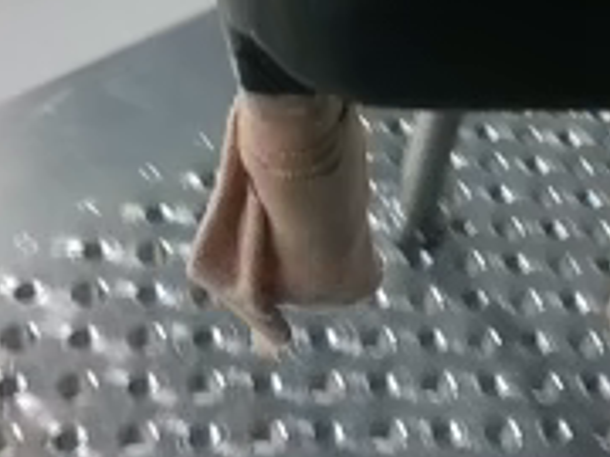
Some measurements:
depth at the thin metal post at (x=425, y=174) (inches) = 10.8
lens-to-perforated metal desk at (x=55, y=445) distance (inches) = 9.3
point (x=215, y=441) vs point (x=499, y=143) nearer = point (x=215, y=441)
